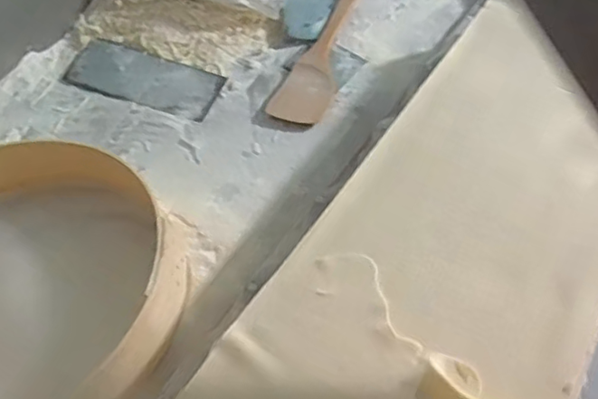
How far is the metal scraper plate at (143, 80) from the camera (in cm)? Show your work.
Endpoints: (74, 58), (214, 101)
True size ≈ 18.8 cm
Apparent size = sqrt((214 - 74)^2 + (101 - 58)^2) = 146 px
Focal length ≈ 580 px
Depth = focal length * true size / apparent size = 580 * 18.8 / 146 = 74.7 cm
